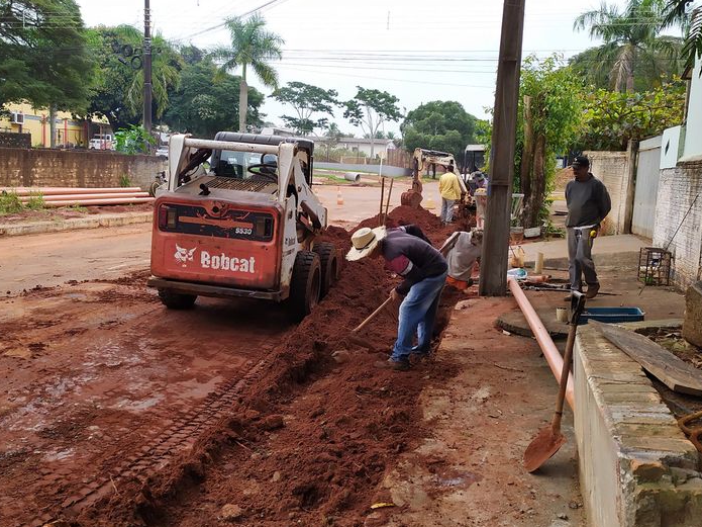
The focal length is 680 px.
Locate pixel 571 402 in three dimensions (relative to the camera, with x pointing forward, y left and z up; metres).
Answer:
(4.55, -1.46, -0.92)

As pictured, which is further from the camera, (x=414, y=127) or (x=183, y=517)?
(x=414, y=127)

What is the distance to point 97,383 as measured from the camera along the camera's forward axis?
19.2 ft

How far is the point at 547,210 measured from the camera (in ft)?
55.6

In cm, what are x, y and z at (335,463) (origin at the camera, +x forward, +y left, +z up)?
(441, 10, -129)

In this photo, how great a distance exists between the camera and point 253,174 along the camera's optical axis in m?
9.66

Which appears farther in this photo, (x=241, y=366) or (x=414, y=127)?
(x=414, y=127)

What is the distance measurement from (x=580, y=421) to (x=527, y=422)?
90cm

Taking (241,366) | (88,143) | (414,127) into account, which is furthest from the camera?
(414,127)

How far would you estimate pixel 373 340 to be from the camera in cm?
778

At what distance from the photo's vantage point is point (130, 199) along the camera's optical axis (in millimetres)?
23152

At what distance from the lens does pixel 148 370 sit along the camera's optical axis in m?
6.32

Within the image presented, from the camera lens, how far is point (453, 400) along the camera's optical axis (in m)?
5.45

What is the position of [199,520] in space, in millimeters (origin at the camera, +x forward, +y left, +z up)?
(3880, 861, -1458)

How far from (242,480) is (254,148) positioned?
4.48m

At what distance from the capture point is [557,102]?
15.3 meters

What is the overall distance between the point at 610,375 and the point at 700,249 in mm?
5754

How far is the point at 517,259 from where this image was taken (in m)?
11.5

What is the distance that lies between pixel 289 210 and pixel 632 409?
541cm

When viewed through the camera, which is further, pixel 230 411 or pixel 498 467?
pixel 230 411

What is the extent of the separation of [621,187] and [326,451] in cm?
1358

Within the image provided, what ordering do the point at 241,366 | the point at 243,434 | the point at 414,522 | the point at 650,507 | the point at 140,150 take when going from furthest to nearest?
1. the point at 140,150
2. the point at 241,366
3. the point at 243,434
4. the point at 414,522
5. the point at 650,507

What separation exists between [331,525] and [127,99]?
4281 cm
